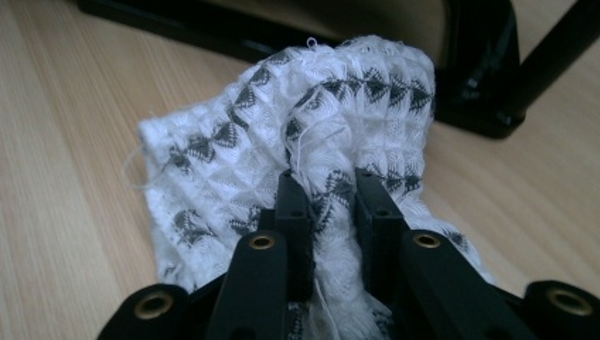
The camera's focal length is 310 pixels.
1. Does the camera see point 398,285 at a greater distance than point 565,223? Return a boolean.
False
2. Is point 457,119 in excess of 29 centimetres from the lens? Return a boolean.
False
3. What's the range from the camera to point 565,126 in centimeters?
17.3 centimetres.
